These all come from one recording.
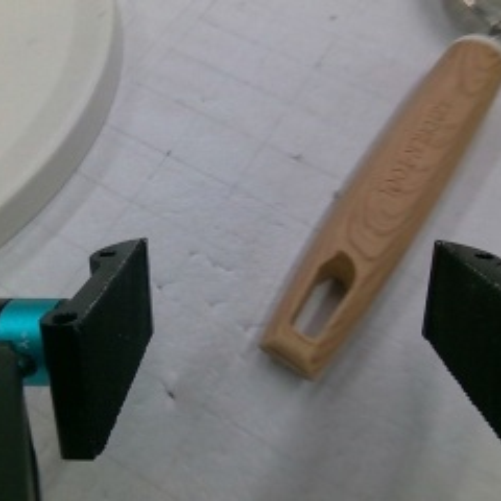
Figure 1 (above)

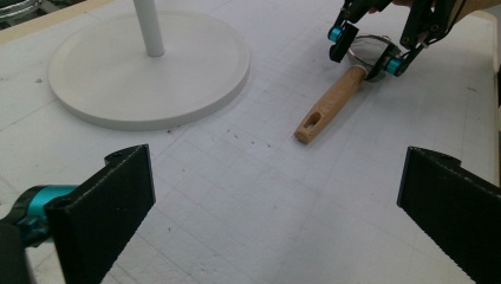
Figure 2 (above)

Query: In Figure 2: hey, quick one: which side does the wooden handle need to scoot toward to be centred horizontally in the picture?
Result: left
